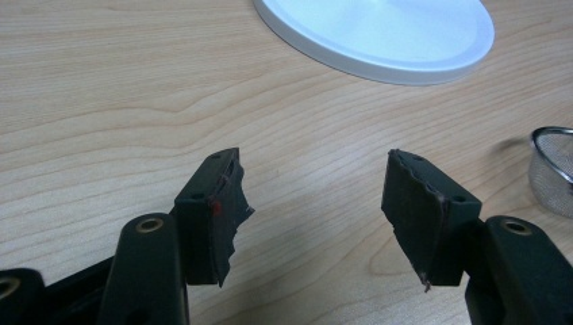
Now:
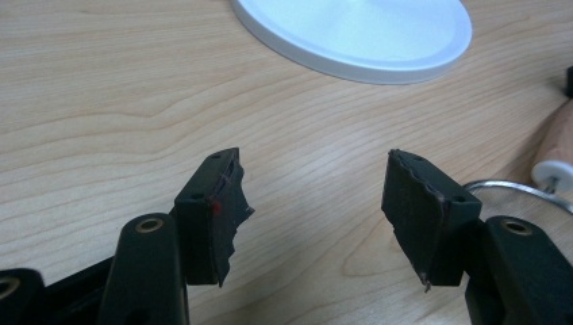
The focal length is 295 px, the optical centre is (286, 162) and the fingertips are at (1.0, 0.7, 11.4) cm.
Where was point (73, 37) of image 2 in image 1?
[100, 32]
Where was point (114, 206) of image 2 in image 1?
[142, 200]
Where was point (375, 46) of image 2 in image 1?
[396, 47]
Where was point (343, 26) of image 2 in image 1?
[365, 26]
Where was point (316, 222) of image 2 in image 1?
[342, 220]
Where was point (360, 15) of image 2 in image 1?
[382, 15]
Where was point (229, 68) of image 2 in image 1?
[253, 65]
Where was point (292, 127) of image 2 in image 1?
[316, 126]
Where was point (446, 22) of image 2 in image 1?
[468, 23]
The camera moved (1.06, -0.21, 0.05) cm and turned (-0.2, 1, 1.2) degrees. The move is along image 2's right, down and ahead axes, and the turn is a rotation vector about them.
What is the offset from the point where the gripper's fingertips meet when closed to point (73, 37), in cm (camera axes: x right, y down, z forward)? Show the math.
Match in image 1: (100, 32)
Lens distortion: small
Without the rotation = (100, 32) rotated by (0.2, -1, -1.2) degrees = (90, 33)
Parallax in x = 90 - 73 = 17 px
Pixels from centre = 90 - 286 = -196 px
Depth = (focal length * move right - pixels from centre * move ahead) / parallax = (295 * 1.06 - (-196) * 0.05) / 17 = (312.7 - (-9.8)) / 17 = 322.5 / 17 = 19.0 cm
Right of the camera ≈ -13.9 cm
Down from the camera ≈ -8.2 cm
Offset = (right, down, depth) - fingertips = (-13.9, -8.2, 19.0) - (1.0, 0.7, 11.4) = (-14.9, -8.9, 7.6) cm
Between the fingers? no
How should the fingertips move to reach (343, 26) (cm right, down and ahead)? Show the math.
Match in image 1: (365, 26)
Lens distortion: small
Without the rotation = (365, 26) rotated by (0.2, -1, -1.2) degrees = (357, 24)
Parallax in x = 357 - 343 = 14 px
Pixels from centre = 357 - 286 = 71 px
Depth = (focal length * move right - pixels from centre * move ahead) / parallax = (295 * 1.06 - 71 * 0.05) / 14 = (312.7 - 3.55) / 14 = 309.15 / 14 = 22.1 cm
Right of the camera = (x - centre x) * depth / focal length = (343 - 286) * 22.1 / 295 = 4.3 cm
Down from the camera = (y - centre y) * depth / focal length = (26 - 162) * 22.1 / 295 = -10.2 cm
Offset = (right, down, depth) - fingertips = (4.3, -10.2, 22.1) - (1.0, 0.7, 11.4) = (3.3, -10.9, 10.7) cm
Between the fingers? no
